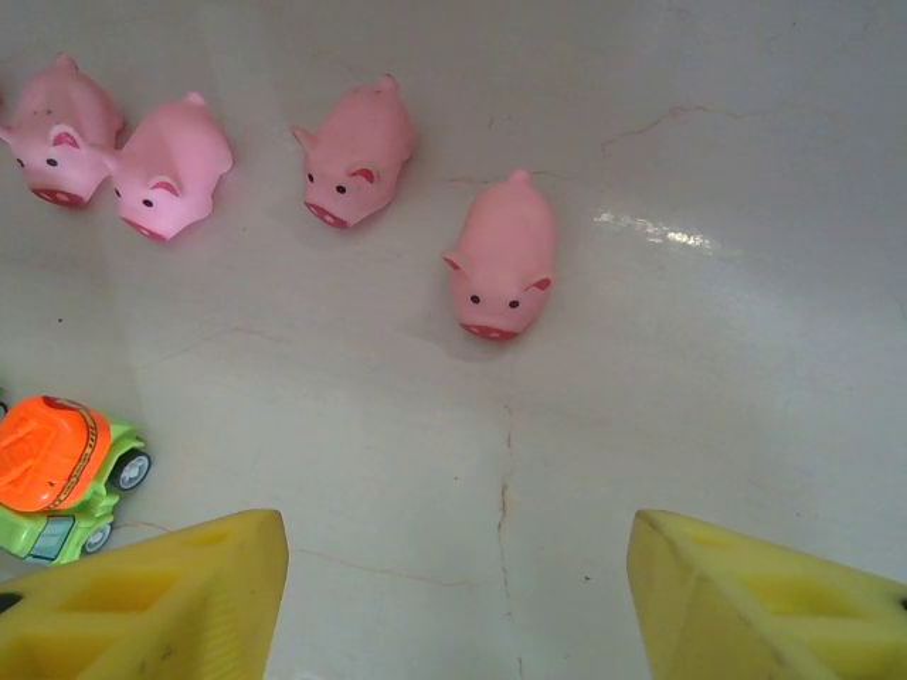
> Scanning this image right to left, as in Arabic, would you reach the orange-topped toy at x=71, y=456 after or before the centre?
after
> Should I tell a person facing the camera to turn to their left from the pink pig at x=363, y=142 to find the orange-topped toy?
no
